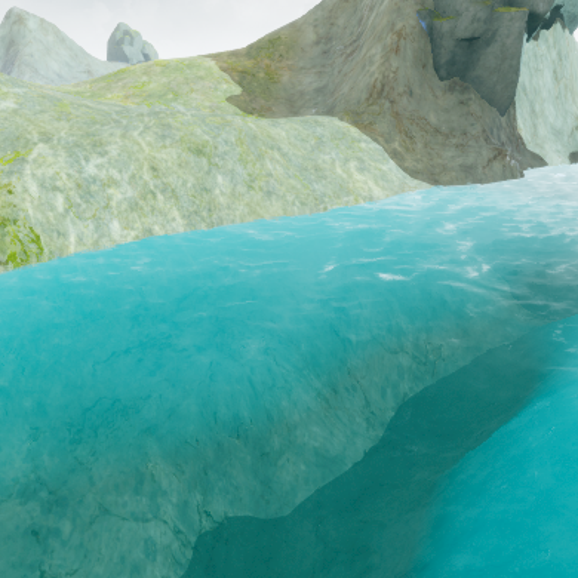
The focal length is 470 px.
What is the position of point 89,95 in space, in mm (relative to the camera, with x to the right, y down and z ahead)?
(-12044, -11516, 28958)

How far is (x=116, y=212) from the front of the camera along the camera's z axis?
17109mm

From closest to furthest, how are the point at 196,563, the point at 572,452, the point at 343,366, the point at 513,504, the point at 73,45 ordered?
the point at 513,504 → the point at 572,452 → the point at 196,563 → the point at 343,366 → the point at 73,45

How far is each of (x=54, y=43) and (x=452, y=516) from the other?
70.2 meters

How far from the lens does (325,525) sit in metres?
12.9

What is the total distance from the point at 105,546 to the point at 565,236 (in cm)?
2725

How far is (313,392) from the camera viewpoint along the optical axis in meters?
15.3

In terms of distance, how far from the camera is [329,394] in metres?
15.7

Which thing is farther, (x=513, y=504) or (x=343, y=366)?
(x=343, y=366)

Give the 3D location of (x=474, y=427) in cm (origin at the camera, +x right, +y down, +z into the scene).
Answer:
(645, 488, 1650)

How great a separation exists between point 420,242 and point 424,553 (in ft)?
47.2

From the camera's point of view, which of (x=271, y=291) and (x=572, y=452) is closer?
(x=572, y=452)

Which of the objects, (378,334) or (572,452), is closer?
(572,452)

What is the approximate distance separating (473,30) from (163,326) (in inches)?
955

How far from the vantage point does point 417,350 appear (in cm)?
1889

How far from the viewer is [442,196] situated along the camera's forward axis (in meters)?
25.0

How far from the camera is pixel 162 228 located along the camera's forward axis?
17714 millimetres

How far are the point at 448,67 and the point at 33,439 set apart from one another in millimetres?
28567

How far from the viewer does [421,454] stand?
15.3m

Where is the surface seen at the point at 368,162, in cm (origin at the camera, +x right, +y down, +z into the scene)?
(391, -624, 2447)

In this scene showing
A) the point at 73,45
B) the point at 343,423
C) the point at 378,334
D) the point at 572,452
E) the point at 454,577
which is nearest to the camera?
the point at 454,577

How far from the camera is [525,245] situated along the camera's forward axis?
26.3 metres

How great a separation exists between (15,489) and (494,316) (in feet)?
61.8
